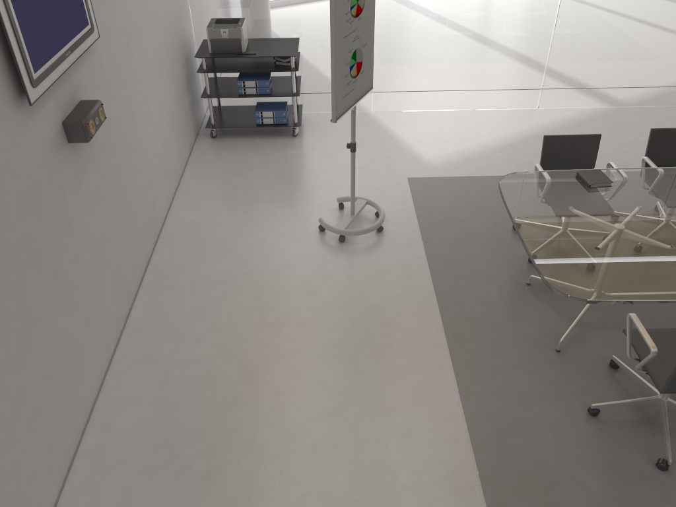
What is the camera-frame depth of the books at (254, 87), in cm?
592.8
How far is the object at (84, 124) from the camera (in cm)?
317.9
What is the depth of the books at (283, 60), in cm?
583.5
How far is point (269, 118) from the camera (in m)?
6.072
